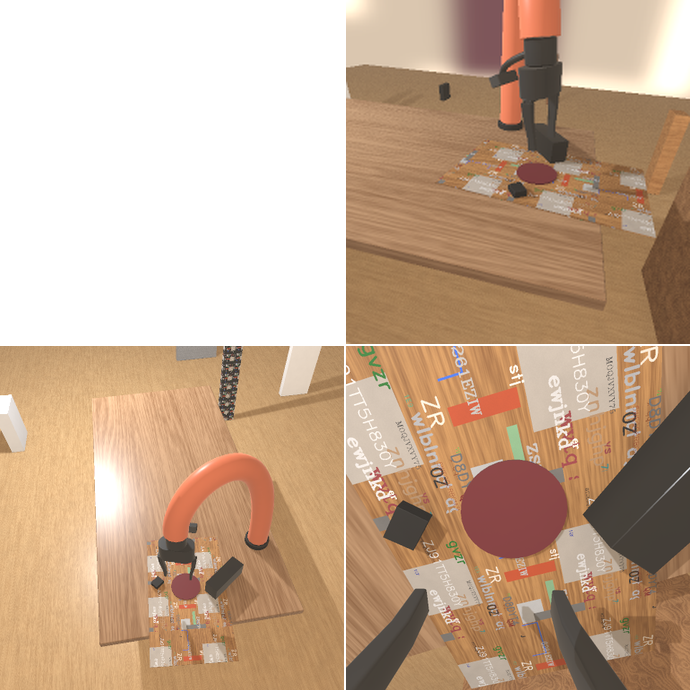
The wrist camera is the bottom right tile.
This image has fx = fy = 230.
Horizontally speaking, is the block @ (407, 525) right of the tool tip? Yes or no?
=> no
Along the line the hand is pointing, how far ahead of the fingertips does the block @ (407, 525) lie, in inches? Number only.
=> 2.9
